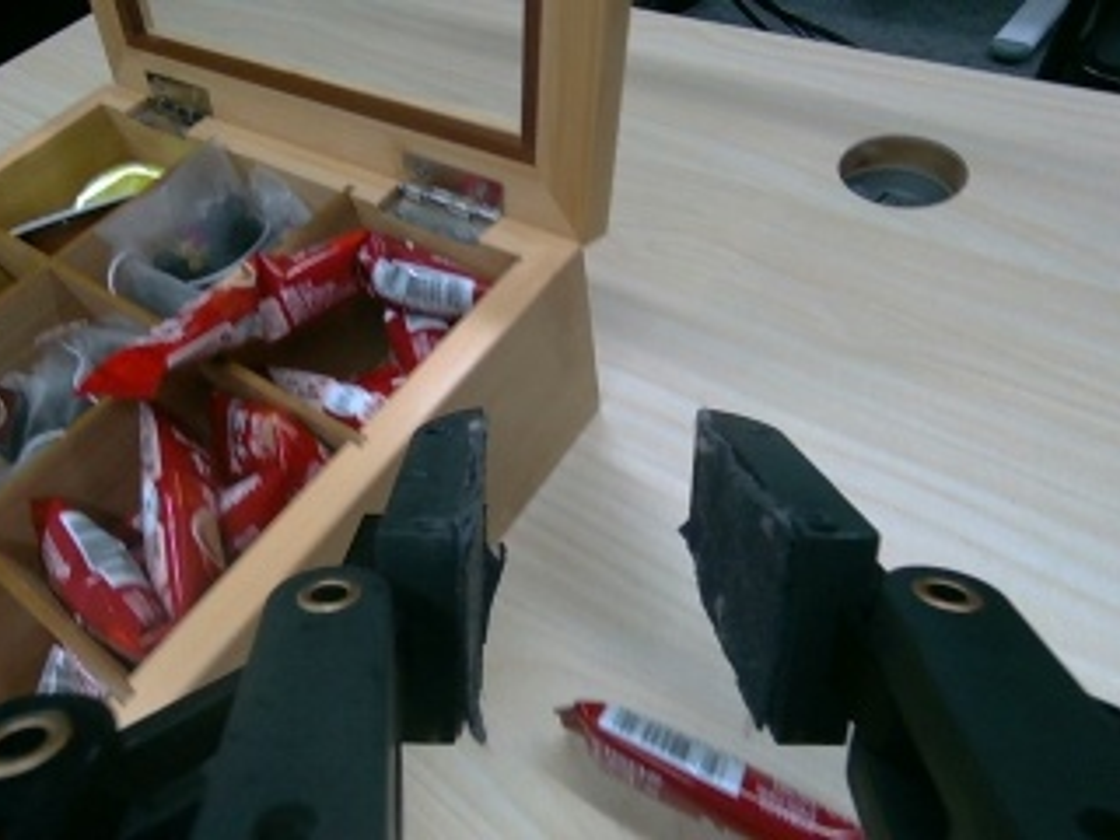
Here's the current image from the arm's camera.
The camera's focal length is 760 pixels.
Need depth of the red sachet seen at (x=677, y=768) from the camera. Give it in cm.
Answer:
17.2 cm
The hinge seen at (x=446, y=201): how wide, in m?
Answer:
0.019 m
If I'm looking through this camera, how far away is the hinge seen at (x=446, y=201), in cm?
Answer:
22.6 cm
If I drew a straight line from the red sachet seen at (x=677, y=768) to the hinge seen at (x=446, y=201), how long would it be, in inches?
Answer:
6.5 in
